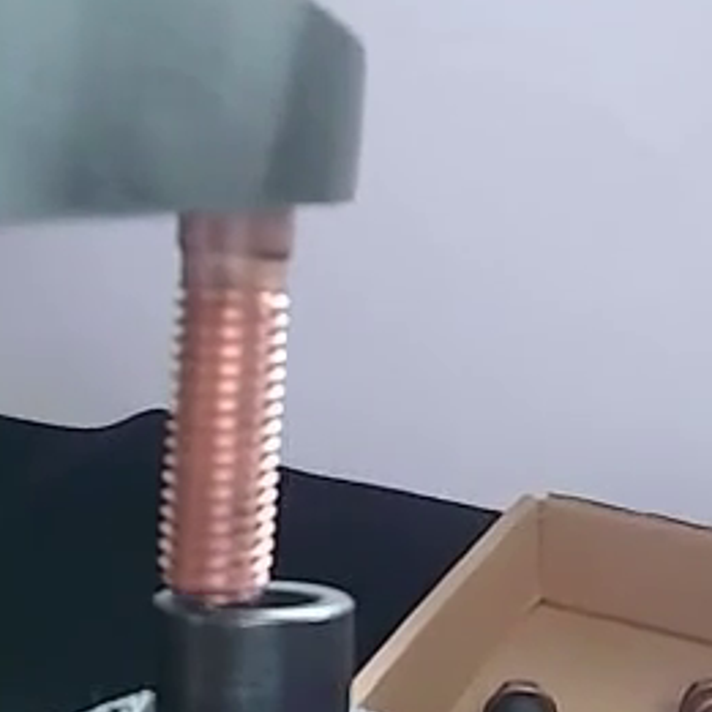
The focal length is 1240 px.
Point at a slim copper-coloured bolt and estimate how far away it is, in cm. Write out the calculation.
Location: (222, 443)
Edges: (176, 404), (282, 411)
Apparent size = √((282 − 176)² + (411 − 404)²) = 106 px
Actual size ≈ 1.0 cm
Depth = focal length × actual size ÷ apparent size = 1240 × 1.0 ÷ 106 = 11.7 cm
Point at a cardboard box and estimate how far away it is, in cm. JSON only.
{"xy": [604, 604], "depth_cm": 40.9}
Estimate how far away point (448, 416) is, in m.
0.49
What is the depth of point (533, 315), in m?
0.46
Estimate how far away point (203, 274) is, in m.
0.11
